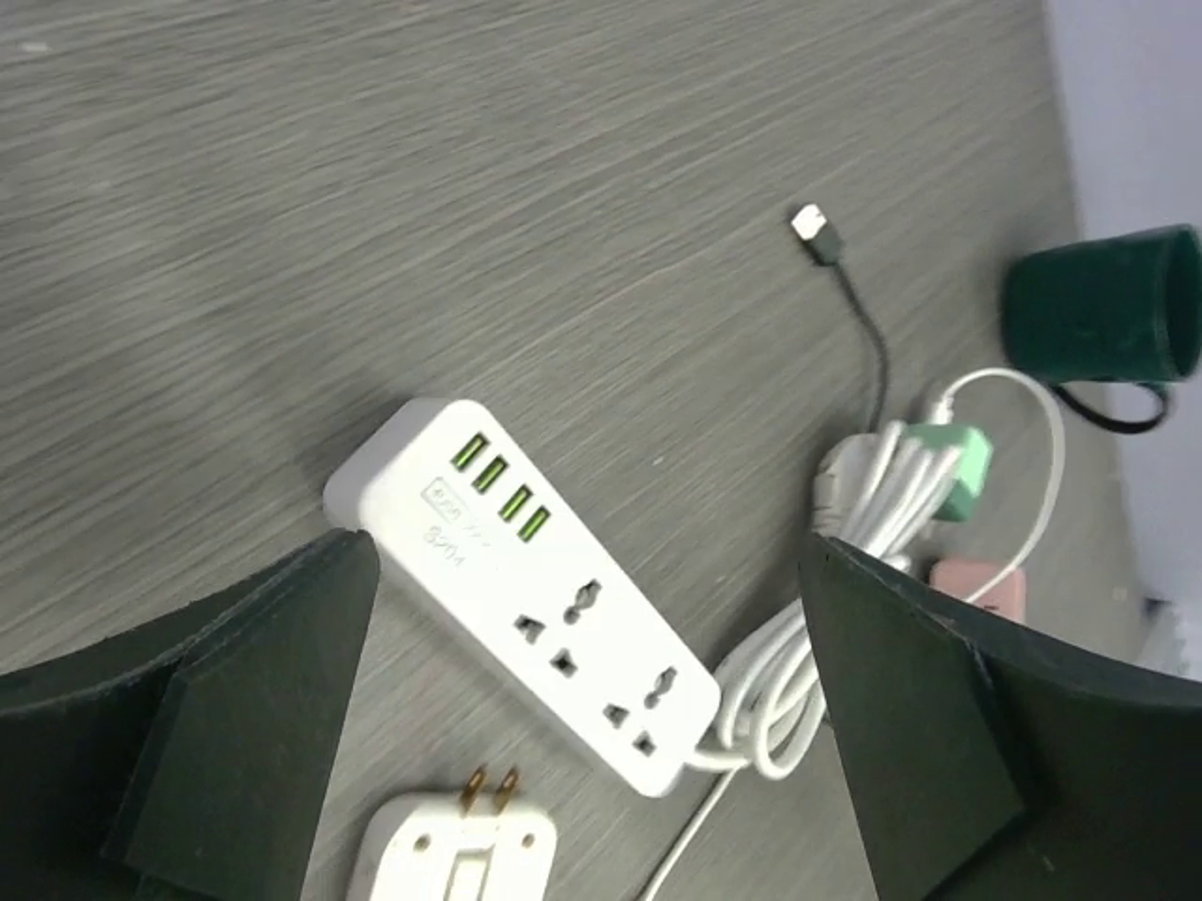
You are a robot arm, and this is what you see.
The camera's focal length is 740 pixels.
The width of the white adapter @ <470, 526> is 49 mm.
